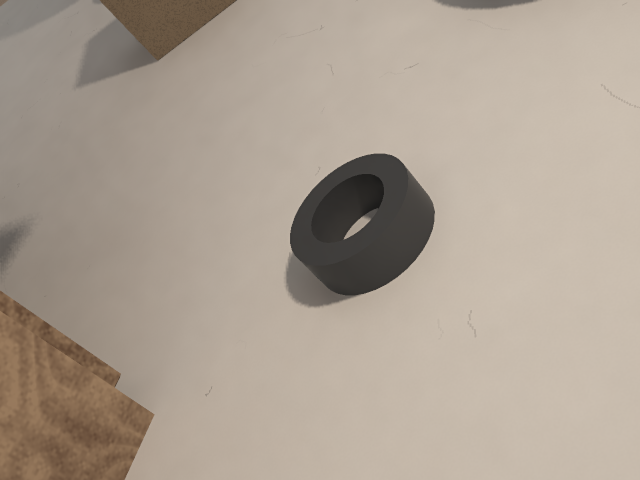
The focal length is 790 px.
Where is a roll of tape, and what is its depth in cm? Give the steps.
Pixel: (378, 240)
Edges: (314, 274), (412, 176)
Size in the image = √((412 - 314)² + (274 - 176)²) = 139 px
Physical size ≈ 4.9 cm
Depth = focal length · physical size / size in the image = 790 · 4.9 / 139 = 27.8 cm
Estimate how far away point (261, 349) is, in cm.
29.9
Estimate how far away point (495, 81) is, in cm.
31.5
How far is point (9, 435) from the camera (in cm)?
26.7
